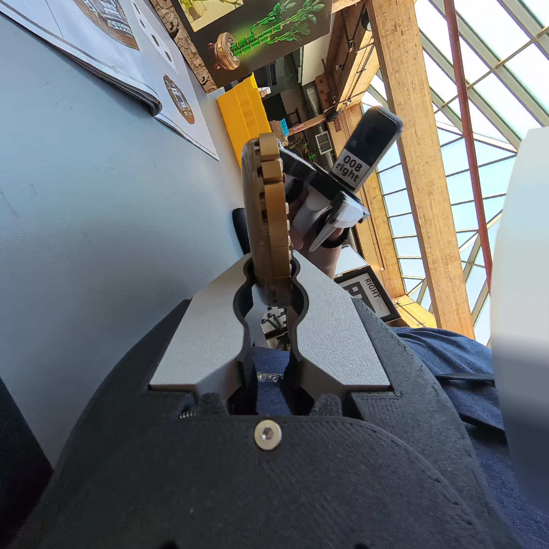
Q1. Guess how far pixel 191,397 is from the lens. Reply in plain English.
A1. Pixel 191,397 is at a depth of 2.5 inches.

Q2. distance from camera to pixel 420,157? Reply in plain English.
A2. In this image, the depth of pixel 420,157 is roughly 157.4 inches.

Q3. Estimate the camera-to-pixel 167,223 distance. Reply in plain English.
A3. From where the picture was taken, pixel 167,223 is about 7.6 inches away.

